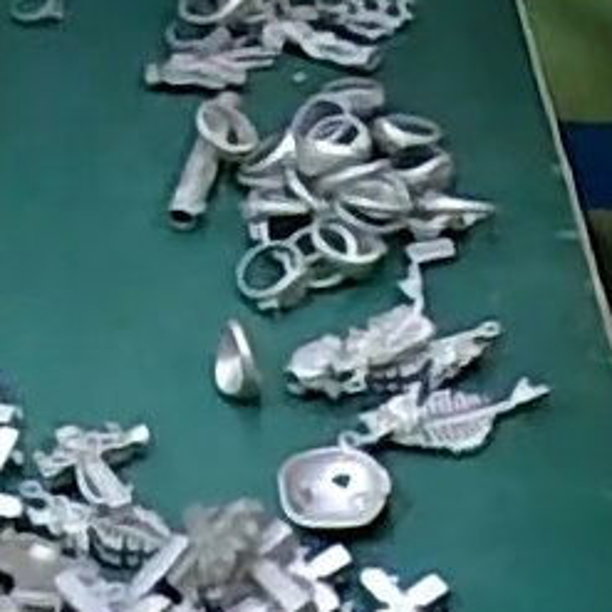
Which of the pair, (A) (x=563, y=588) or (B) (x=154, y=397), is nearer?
(A) (x=563, y=588)

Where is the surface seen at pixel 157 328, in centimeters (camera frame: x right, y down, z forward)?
(-4.4, 0.6, 43.8)

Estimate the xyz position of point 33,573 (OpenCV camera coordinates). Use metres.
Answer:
(-0.064, 0.062, 0.351)

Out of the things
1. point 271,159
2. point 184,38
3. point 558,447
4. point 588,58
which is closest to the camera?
point 558,447

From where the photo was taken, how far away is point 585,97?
159.9cm

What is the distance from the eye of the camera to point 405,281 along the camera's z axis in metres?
0.440

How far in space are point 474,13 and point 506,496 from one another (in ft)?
0.747

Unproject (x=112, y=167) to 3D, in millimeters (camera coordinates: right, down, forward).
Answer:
(-64, -46, 493)

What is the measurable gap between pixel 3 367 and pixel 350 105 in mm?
151

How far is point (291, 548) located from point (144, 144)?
0.587 ft

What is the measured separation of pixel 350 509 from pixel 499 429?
0.165ft

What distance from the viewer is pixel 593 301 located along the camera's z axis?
44.2 centimetres

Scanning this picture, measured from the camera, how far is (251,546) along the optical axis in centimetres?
35.9

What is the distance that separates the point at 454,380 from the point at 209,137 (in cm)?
12.6

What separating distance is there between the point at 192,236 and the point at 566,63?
1.172 m

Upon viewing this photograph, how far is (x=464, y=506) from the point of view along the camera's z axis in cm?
38.7

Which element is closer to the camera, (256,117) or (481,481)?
(481,481)

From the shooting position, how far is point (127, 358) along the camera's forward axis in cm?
43.0

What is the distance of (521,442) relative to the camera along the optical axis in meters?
0.404

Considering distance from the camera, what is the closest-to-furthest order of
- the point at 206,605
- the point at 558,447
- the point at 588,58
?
the point at 206,605, the point at 558,447, the point at 588,58

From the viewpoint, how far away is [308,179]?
1.498 ft

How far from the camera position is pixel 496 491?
1.284 ft

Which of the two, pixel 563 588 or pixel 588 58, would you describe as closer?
pixel 563 588
